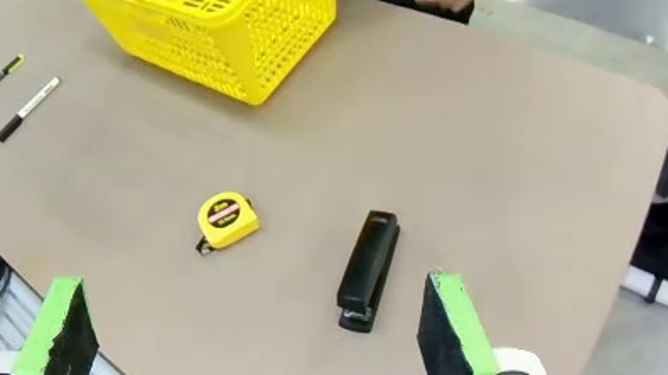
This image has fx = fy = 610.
breadth of the black stapler at (370, 260) (cm):
3.9
breadth of the tape measure at (226, 217) (cm):
5.9
the black stapler at (370, 260) major axis length (cm):
11.9
lens-to-black stapler at (370, 260) distance (cm):
56.3
the tape measure at (226, 217) z distance from camera (cm):
66.9
line length the tape measure at (226, 217) to the black stapler at (370, 260) (cm):
17.7
